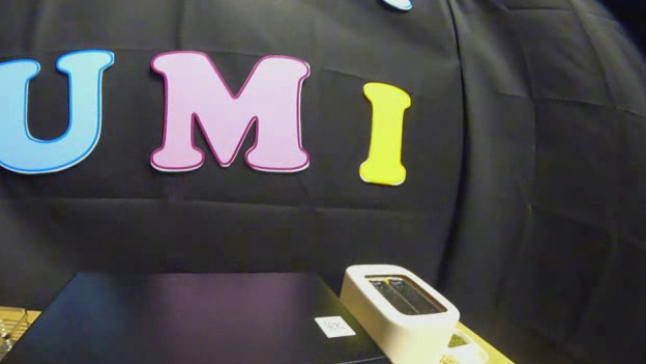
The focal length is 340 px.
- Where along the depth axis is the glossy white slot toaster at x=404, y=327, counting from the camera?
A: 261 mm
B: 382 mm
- B
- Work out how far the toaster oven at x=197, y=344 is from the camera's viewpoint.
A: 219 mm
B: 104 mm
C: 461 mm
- A
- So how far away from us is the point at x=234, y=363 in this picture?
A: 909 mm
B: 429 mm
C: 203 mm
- C
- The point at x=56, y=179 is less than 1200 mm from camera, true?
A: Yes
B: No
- A
